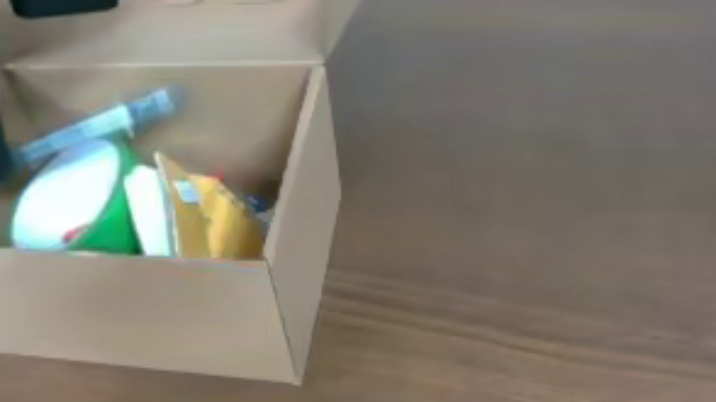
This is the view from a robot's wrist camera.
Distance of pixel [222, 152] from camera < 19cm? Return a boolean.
False
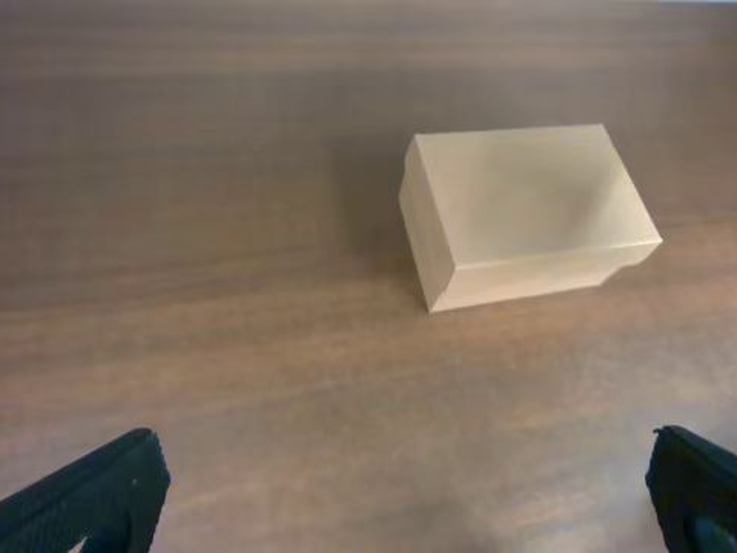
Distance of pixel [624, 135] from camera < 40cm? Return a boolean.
False
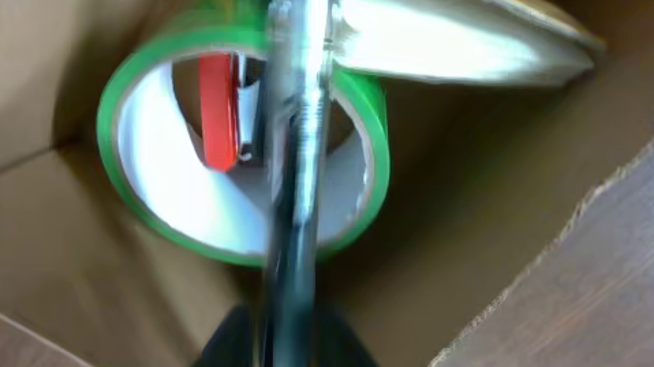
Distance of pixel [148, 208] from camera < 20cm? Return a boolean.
True
